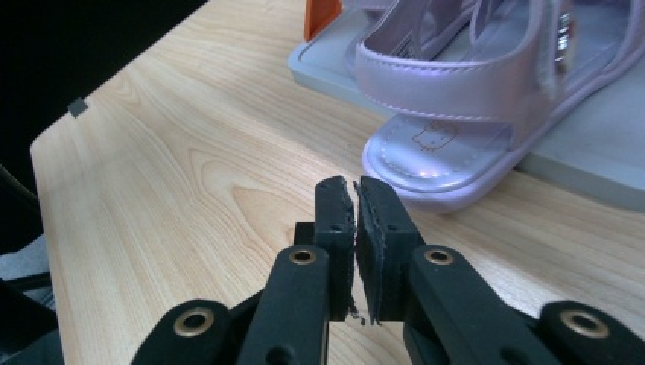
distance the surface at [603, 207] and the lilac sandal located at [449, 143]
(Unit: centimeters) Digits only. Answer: 5.8
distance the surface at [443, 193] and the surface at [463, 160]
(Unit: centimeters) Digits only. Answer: 1.6
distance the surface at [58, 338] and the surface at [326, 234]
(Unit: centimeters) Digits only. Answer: 29.9
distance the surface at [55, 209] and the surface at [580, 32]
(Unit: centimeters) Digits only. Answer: 39.1
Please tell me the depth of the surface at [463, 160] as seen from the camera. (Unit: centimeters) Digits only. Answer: 13.0
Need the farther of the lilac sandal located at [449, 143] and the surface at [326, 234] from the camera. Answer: lilac sandal located at [449, 143]
